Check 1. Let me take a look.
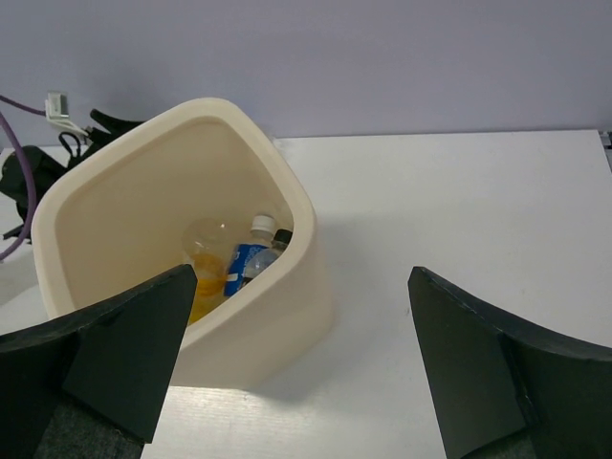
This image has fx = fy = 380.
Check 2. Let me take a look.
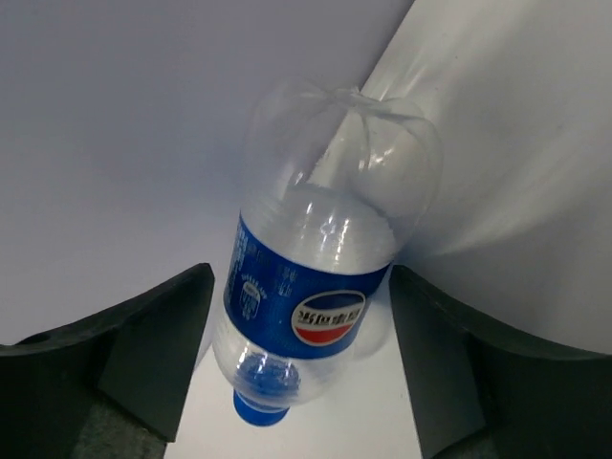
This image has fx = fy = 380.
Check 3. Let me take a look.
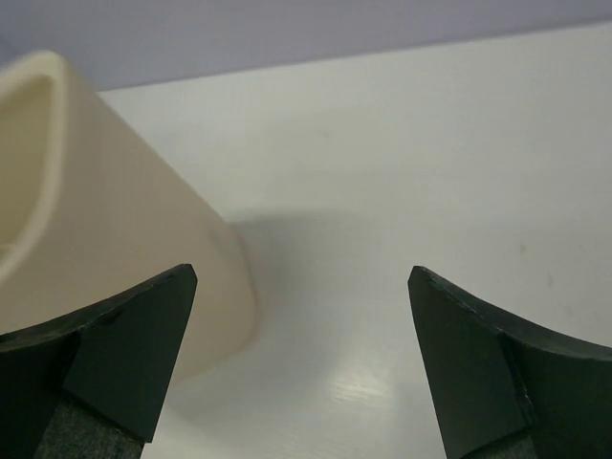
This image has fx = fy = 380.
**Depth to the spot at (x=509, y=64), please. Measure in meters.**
0.457 m

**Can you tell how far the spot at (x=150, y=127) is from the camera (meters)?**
0.657 m

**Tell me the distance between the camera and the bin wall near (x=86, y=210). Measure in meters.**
0.219 m

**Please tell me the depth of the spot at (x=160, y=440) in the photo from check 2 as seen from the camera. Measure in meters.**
0.103 m

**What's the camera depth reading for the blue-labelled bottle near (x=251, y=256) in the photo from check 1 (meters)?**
0.465 m

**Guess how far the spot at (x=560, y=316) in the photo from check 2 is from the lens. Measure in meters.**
0.107 m

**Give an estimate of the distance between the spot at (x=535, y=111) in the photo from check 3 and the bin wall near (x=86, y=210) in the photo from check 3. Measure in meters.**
0.447 m

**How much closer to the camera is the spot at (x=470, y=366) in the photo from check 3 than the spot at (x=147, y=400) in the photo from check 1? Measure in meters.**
0.021 m

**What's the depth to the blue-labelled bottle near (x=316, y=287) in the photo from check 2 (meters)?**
0.117 m

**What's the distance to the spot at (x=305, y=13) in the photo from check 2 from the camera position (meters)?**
0.118 m

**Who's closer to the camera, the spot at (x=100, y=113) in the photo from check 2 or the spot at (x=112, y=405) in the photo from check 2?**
The spot at (x=112, y=405) in the photo from check 2

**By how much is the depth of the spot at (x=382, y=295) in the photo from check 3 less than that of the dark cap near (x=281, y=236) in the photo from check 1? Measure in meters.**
0.062 m

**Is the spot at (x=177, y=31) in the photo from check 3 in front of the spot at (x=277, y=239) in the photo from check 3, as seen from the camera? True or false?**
False

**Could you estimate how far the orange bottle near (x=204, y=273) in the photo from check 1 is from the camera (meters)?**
0.459 m

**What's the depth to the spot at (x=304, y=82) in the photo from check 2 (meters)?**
0.140 m

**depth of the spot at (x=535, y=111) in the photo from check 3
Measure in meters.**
0.416 m

